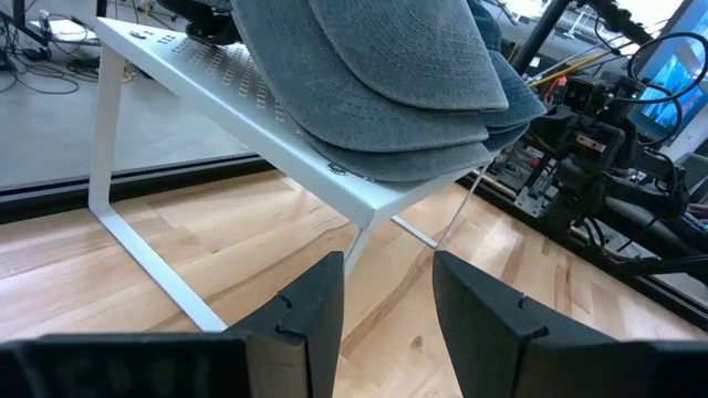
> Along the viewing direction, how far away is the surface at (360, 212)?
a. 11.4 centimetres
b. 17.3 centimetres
b.
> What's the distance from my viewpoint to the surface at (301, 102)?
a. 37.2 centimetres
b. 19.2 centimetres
b.
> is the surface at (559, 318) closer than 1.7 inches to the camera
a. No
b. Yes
a.
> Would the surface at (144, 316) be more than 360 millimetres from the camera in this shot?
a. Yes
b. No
b.
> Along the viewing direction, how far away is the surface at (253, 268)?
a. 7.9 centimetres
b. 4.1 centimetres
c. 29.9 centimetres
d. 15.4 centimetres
c.
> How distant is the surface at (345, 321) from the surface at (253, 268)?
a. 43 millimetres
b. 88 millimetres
b.
